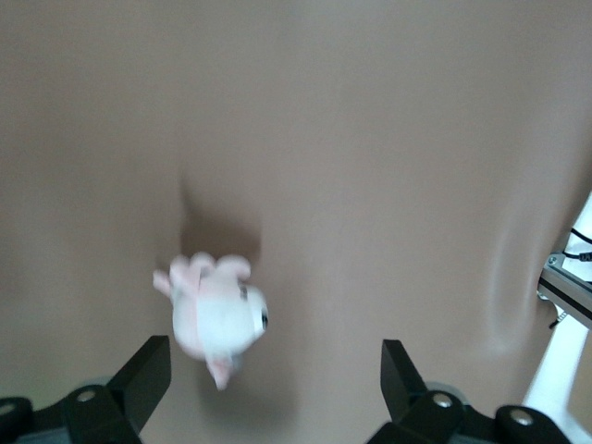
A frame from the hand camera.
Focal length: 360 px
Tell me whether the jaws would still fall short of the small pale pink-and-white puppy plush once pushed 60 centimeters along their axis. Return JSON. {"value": false}
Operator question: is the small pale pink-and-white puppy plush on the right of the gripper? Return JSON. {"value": false}
